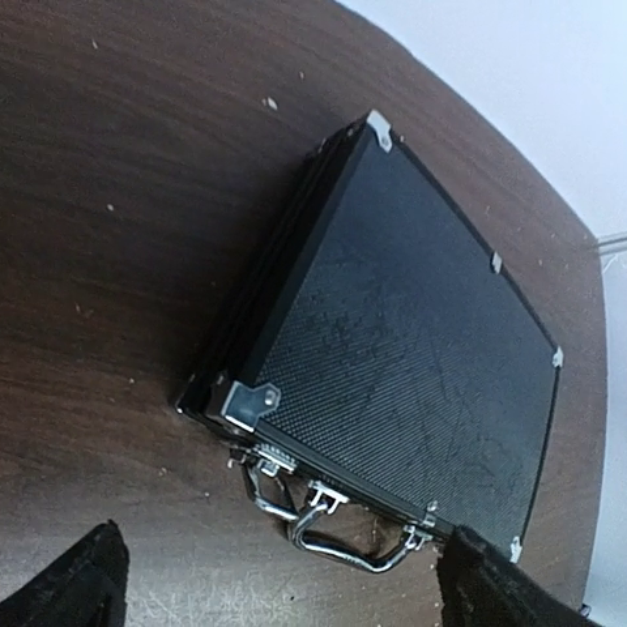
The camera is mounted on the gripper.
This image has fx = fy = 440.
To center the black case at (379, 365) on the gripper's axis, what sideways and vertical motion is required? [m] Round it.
To center the black case at (379, 365) on the tool axis, the gripper moves 0.05 m to the right and 0.02 m down.

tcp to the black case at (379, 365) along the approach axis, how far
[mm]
I'd say 129 mm.

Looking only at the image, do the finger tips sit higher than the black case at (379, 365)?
No.

